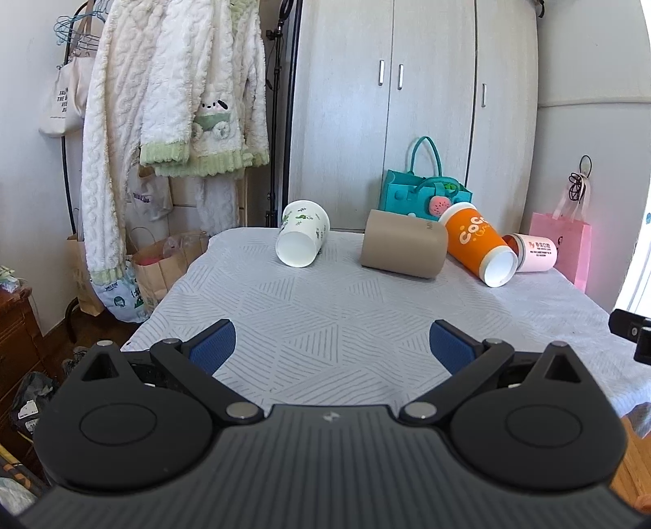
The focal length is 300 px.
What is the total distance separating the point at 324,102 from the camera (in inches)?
38.56

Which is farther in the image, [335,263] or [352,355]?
[335,263]

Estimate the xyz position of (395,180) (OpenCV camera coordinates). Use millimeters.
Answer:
(228, -245, 1014)

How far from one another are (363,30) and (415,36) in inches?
7.74

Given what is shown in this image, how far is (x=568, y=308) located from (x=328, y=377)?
36.2 cm

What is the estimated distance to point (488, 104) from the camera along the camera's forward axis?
100.1 cm

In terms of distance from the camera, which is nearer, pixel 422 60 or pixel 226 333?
pixel 226 333

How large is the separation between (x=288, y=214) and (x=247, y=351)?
0.22 m

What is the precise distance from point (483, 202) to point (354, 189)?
561mm

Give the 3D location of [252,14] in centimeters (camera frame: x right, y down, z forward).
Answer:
(-25.5, -78.4, 75.7)

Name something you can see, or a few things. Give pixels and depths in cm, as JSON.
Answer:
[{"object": "white patterned cloth", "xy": [334, 309], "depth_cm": 30.5}, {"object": "orange cup", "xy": [477, 248], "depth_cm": 38.8}, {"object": "tan cup", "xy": [403, 244], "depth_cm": 36.6}, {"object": "white leaf-print paper cup", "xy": [302, 239], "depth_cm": 37.4}, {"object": "pink cup", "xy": [532, 252], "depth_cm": 40.6}]

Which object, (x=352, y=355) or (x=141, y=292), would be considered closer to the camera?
(x=352, y=355)

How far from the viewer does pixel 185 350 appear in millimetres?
100

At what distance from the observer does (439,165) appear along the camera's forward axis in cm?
104.8

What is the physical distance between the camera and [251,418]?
0.06m

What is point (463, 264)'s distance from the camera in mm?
431

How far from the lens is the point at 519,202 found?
1.17 meters

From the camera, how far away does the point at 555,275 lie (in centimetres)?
43.7
